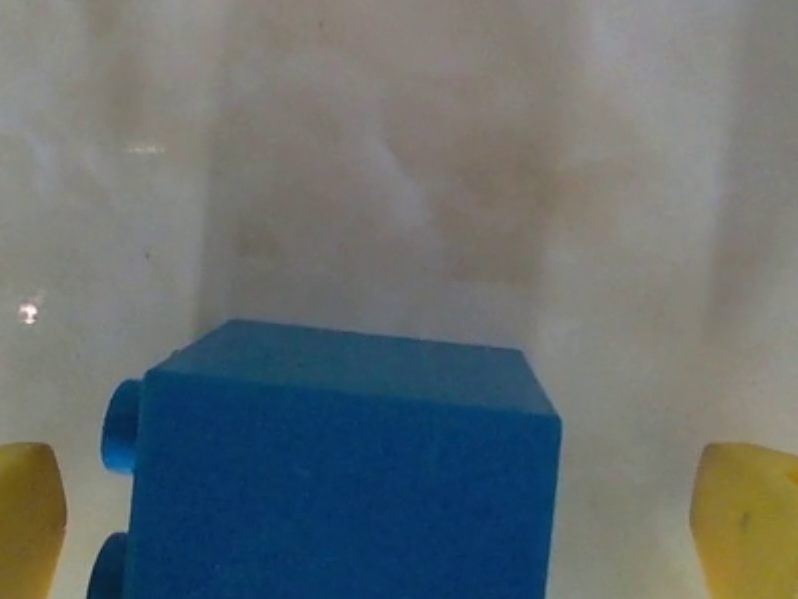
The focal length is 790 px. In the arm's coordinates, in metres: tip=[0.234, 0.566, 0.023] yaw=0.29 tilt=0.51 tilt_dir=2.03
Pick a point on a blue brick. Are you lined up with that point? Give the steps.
Blue brick: at (334, 501)
Going straight down, the gripper lands at: (379, 484)
Offset right in the image ~ -0.001 m
Offset up in the image ~ 0.006 m, ignoring height (the point only appears below the landing spot because of the viewpoint)
Image right, in the arm's axes = (cos(yaw), sin(yaw)) = (cos(0.29), sin(0.29)) = (0.958, 0.286)
Image up, in the arm's axes = (-sin(yaw), cos(yaw)) = (-0.286, 0.958)
Move = offset right * image right + offset up * image up = -0.001 * (0.958, 0.286) + 0.006 * (-0.286, 0.958) = (-0.003, 0.005) m
Target = tip + move = (0.234, 0.566) + (-0.003, 0.005) = (0.231, 0.571) m
Length of the move = sqrt((-0.003)**2 + 0.005**2) = 0.006 m
Lined up (within 0.02 m)? 0.006 < 0.02, so yes
